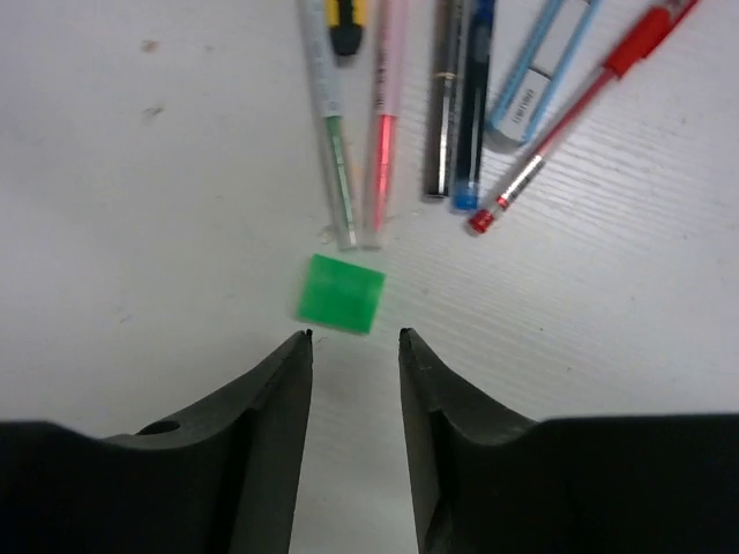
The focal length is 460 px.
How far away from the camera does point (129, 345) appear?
0.20m

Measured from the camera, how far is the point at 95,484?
0.04 meters

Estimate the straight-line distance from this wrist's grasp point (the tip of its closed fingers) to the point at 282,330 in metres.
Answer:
0.06

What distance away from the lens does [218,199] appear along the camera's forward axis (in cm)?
19.2

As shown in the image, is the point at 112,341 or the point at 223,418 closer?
the point at 223,418

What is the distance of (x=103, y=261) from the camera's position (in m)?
0.19

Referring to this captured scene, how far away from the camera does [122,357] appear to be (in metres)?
0.20

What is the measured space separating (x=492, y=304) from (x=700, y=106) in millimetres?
120

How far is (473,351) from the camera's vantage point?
194 mm

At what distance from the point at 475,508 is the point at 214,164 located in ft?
0.57

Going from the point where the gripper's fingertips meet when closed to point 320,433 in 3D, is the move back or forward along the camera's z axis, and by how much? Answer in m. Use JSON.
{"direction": "forward", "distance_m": 0.046}

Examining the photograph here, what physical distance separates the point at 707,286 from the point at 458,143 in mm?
122

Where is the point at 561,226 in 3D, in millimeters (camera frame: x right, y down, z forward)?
(80, -23, 191)

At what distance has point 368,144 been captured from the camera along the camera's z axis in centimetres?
18.9

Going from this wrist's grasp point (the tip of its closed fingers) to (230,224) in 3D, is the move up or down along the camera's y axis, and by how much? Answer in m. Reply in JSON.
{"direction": "up", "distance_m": 0.043}

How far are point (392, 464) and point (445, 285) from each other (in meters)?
0.08

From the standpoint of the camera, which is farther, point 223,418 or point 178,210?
point 178,210

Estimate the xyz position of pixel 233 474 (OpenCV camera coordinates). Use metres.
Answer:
(-0.020, 0.028, 0.065)

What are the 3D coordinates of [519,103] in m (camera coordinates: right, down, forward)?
(0.058, -0.070, 0.179)

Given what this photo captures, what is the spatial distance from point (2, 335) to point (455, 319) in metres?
0.20

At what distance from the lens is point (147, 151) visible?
0.626 ft

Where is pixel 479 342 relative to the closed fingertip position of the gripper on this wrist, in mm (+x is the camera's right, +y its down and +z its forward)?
(51, 7, 44)

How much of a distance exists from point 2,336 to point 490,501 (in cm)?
22.6

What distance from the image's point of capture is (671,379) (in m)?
0.19

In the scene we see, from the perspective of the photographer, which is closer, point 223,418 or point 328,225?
point 223,418
